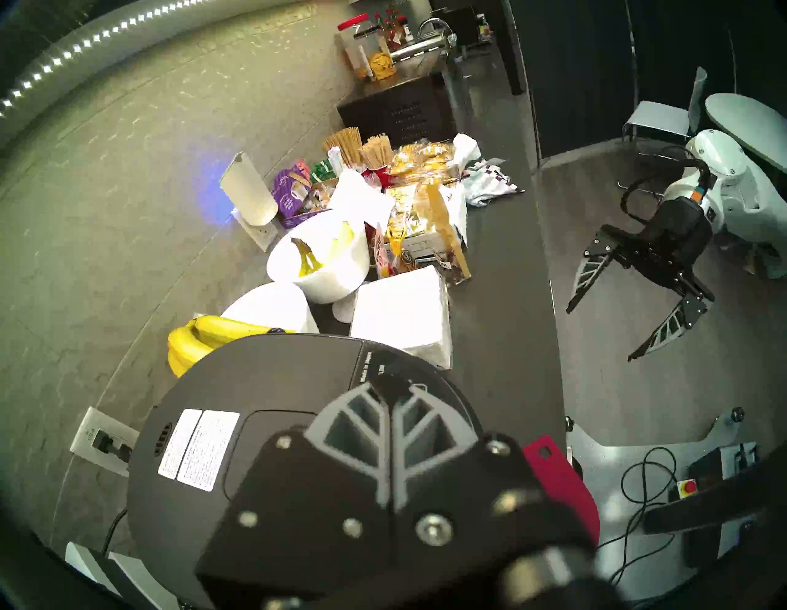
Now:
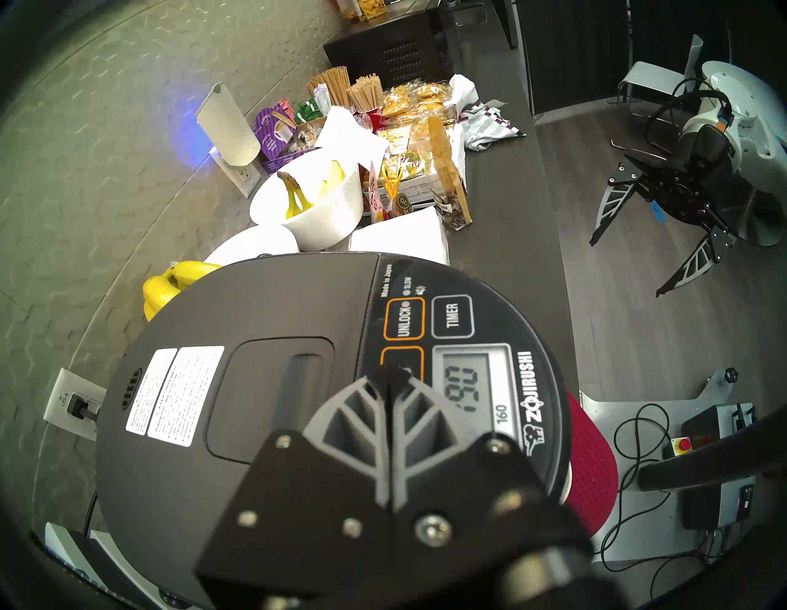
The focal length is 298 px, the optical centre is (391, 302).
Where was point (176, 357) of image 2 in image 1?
[201, 418]
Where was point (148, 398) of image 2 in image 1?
[178, 450]
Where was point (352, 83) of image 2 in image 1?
[363, 142]
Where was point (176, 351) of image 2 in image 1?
[201, 412]
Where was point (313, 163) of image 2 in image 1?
[324, 226]
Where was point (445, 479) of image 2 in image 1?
on the gripper
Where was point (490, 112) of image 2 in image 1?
[490, 170]
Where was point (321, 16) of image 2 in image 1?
[335, 76]
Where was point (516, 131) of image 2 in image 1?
[514, 187]
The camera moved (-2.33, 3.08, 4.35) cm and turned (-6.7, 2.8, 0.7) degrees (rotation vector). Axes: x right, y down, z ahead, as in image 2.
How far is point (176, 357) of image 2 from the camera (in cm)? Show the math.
Match in image 1: (201, 418)
Lens distortion: too large to triangulate
Estimated depth ≈ 15.9 cm
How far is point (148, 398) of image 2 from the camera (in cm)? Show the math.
Match in image 1: (178, 450)
Lens distortion: too large to triangulate
Estimated depth ≈ 14.8 cm
